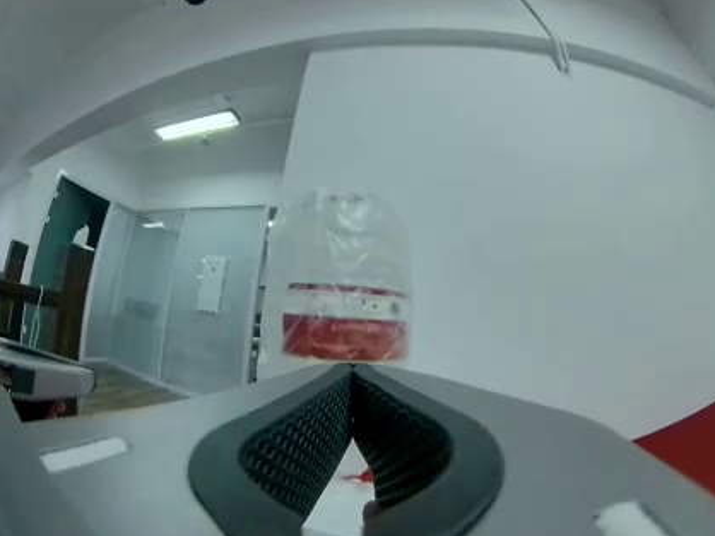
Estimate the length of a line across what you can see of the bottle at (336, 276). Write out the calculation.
True span ≈ 20.4 cm
Endpoints: (274, 276), (409, 276)
Span in the image = 409 - 274 = 135 px
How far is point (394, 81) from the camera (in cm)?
76.4
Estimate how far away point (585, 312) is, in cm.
47.8
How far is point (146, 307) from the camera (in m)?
2.609
